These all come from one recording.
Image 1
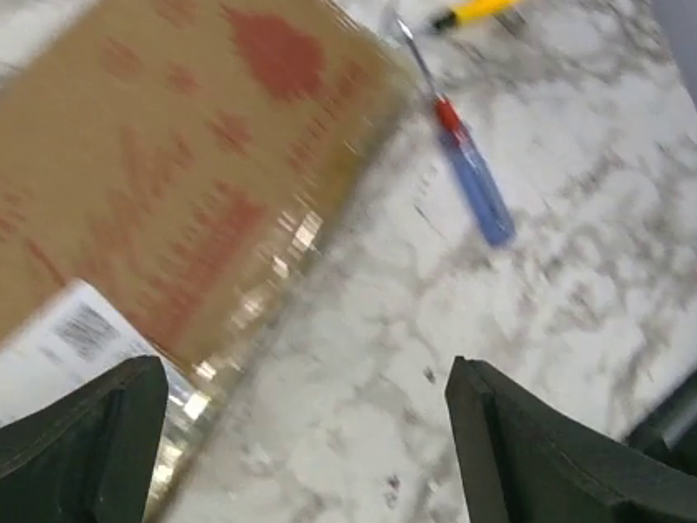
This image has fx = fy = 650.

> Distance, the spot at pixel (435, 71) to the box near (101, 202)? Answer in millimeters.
341 millimeters
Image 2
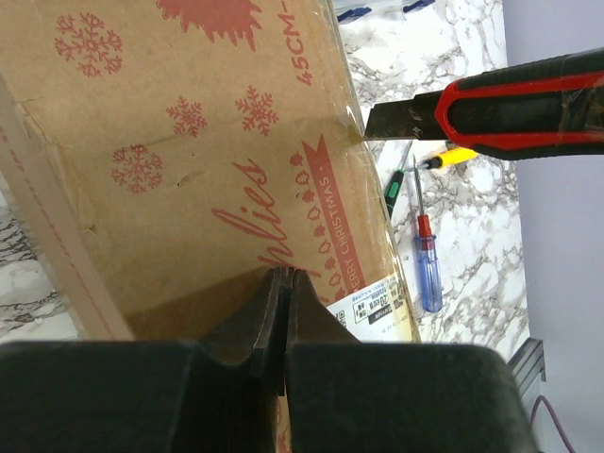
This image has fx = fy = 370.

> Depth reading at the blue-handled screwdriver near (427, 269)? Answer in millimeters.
442 millimeters
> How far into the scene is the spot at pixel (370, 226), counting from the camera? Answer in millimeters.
193 millimeters
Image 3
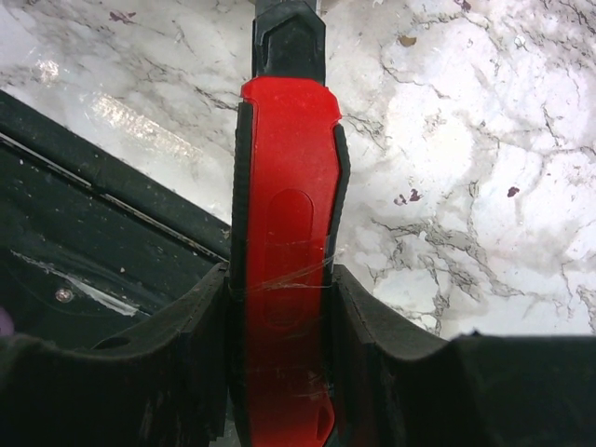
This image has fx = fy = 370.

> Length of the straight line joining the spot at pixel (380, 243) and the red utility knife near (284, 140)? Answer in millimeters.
192 millimeters
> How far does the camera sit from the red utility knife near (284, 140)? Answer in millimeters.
104 millimeters
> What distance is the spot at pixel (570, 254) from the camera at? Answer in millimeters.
305 millimeters
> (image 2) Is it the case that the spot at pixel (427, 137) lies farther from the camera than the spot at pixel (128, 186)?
Yes
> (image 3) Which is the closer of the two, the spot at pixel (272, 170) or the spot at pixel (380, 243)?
The spot at pixel (272, 170)
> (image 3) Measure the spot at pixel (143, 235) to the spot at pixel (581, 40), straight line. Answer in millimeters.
331 millimeters
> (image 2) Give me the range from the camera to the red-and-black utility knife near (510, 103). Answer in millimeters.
125 millimeters
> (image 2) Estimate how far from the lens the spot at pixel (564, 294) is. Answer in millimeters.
675 millimeters
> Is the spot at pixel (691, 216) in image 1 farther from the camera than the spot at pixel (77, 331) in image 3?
Yes
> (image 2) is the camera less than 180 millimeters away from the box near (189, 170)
Yes
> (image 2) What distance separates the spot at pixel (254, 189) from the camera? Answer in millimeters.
146 millimeters
